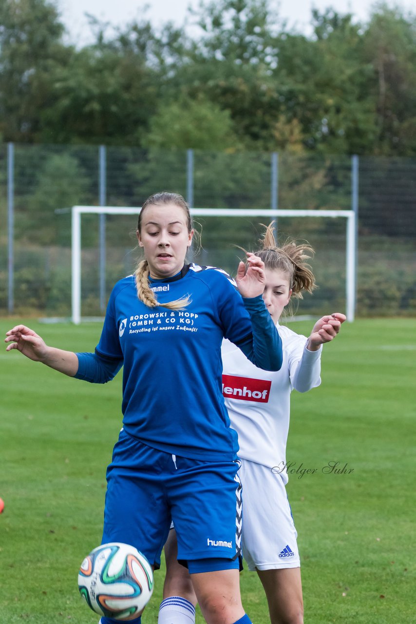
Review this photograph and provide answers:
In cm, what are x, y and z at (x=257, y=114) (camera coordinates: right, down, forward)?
(232, -916, 4203)

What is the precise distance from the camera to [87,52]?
47.1 meters

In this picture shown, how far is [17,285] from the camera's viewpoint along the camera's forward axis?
81.6ft

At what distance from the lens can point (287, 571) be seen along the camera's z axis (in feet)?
11.4

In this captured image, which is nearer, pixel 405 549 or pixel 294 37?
pixel 405 549

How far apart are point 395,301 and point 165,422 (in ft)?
83.0

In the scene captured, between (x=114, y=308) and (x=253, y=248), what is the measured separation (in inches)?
902

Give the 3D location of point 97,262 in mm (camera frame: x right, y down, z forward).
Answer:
(-3089, -1398, 25312)

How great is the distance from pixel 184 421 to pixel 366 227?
25267 millimetres

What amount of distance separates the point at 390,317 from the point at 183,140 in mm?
14187

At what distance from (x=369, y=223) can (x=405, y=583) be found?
2365 centimetres

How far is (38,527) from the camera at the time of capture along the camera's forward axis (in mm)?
5684

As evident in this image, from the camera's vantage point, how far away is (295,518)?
19.4 feet

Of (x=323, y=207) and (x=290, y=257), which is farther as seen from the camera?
(x=323, y=207)

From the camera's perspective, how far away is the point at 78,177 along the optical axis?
86.1 feet

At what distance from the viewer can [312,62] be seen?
44.8 meters

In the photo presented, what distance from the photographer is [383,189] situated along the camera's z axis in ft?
92.2

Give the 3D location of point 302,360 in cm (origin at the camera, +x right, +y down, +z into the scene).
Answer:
(37, 19, 351)

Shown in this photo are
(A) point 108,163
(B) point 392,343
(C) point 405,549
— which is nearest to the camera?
(C) point 405,549

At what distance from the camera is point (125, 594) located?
2982mm

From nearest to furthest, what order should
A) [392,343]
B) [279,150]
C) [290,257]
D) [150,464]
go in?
1. [150,464]
2. [290,257]
3. [392,343]
4. [279,150]

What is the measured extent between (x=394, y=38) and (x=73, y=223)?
31357 mm

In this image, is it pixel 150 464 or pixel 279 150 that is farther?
pixel 279 150
